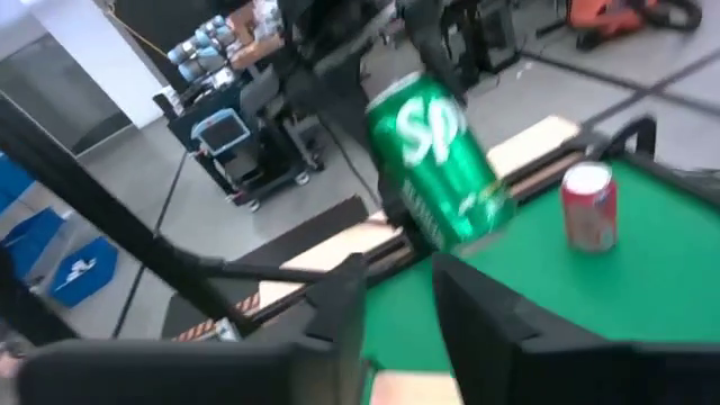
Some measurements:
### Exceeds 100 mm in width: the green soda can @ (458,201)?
no

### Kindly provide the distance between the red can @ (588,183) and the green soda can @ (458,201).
roughly 31.8 cm

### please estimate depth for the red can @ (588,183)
roughly 46.4 cm

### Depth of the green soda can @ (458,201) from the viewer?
roughly 24.5 cm

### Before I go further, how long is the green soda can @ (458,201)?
roughly 12.2 cm

